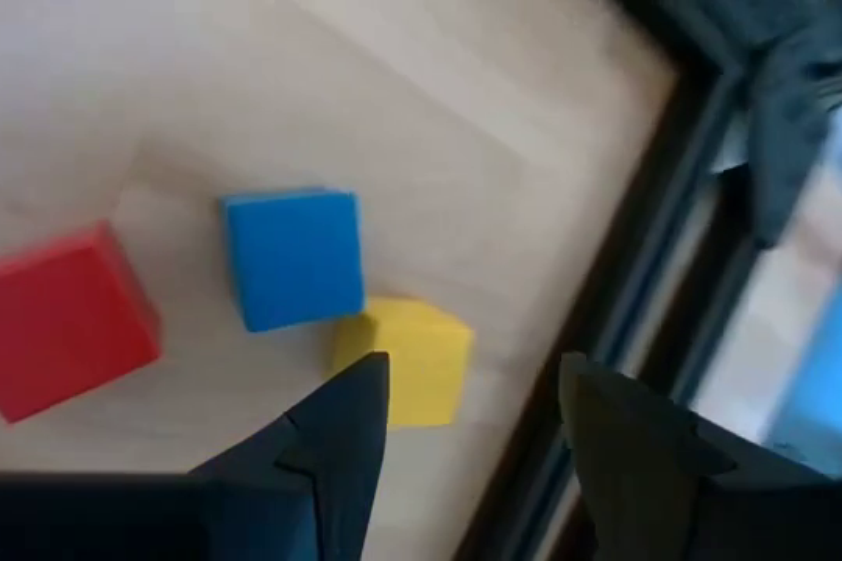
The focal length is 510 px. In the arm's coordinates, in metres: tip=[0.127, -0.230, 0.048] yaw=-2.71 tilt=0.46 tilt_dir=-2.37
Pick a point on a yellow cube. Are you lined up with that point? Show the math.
Yellow cube: pixel (401, 326)
Where the gripper would land: (417, 332)
Error right in the picture ≈ -0.005 m
Error up in the picture ≈ 0.002 m
Picture right, in the arm's axes = (cos(yaw), sin(yaw)) = (cos(-2.71), sin(-2.71)) = (-0.908, -0.418)
Picture up, in the arm's axes = (-sin(yaw), cos(yaw)) = (0.418, -0.908)
Move = error right * picture right + error up * picture up = -0.005 * (-0.908, -0.418) + 0.002 * (0.418, -0.908) = (0.005, 0.000) m
New position = tip + move = (0.127, -0.230) + (0.005, 0.000) = (0.132, -0.230) m
Distance to move = sqrt(0.005^2 + 0.000^2) = 0.005 m
Lined up (within 0.02 m)? 0.005 < 0.02, so yes
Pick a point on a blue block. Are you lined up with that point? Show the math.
Blue block: pixel (293, 250)
Where the gripper would land: (417, 332)
Error right in the picture ≈ -0.032 m
Error up in the picture ≈ 0.024 m
Picture right, in the arm's axes = (cos(yaw), sin(yaw)) = (cos(-2.71), sin(-2.71)) = (-0.908, -0.418)
Picture up, in the arm's axes = (-sin(yaw), cos(yaw)) = (0.418, -0.908)
Move = error right * picture right + error up * picture up = -0.032 * (-0.908, -0.418) + 0.024 * (0.418, -0.908) = (0.039, -0.008) m
New position = tip + move = (0.127, -0.230) + (0.039, -0.008) = (0.166, -0.238) m
Distance to move = sqrt(0.039^2 + (-0.008)^2) = 0.040 m
Lined up (within 0.02 m)? 0.040 >= 0.02, so no
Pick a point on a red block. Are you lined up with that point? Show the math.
Red block: pixel (44, 318)
Where the gripper would land: (417, 332)
Error right in the picture ≈ -0.081 m
Error up in the picture ≈ 0.014 m
Picture right, in the arm's axes = (cos(yaw), sin(yaw)) = (cos(-2.71), sin(-2.71)) = (-0.908, -0.418)
Picture up, in the arm's axes = (-sin(yaw), cos(yaw)) = (0.418, -0.908)
Move = error right * picture right + error up * picture up = -0.081 * (-0.908, -0.418) + 0.014 * (0.418, -0.908) = (0.079, 0.021) m
New position = tip + move = (0.127, -0.230) + (0.079, 0.021) = (0.206, -0.209) m
Distance to move = sqrt(0.079^2 + 0.021^2) = 0.082 m
Lined up (within 0.02 m)? 0.082 >= 0.02, so no
